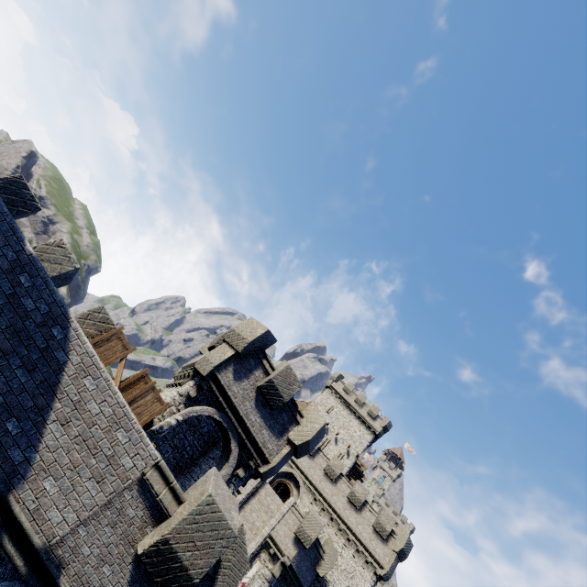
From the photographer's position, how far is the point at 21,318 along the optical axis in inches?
271

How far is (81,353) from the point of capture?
727 centimetres

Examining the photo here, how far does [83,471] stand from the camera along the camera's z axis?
6.67m

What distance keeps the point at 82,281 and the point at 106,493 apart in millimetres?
88480

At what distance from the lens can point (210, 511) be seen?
7172mm

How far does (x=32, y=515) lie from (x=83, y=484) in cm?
92

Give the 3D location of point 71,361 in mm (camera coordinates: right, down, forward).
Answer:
(-5380, 1660, 7129)

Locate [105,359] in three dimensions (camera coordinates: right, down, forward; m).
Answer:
(-6.83, 2.42, 10.69)

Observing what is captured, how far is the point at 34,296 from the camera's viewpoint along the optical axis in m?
7.12

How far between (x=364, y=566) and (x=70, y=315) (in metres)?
30.6

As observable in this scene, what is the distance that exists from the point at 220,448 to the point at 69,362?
1036 centimetres

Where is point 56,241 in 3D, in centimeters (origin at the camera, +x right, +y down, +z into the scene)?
(-915, -200, 1133)

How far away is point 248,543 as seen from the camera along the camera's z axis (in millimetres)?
21406

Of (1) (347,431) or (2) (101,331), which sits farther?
(1) (347,431)

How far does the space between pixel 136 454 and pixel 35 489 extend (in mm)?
1900

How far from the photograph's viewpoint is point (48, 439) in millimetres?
6535

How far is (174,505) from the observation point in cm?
735

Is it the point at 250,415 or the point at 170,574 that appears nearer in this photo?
the point at 170,574

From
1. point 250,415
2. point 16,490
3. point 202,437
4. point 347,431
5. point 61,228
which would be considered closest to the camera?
point 16,490

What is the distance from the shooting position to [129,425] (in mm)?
7344

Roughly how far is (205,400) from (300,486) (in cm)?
2079

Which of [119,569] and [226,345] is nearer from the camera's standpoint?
[119,569]

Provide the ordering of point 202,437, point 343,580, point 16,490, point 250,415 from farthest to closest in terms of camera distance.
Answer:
point 343,580
point 202,437
point 250,415
point 16,490
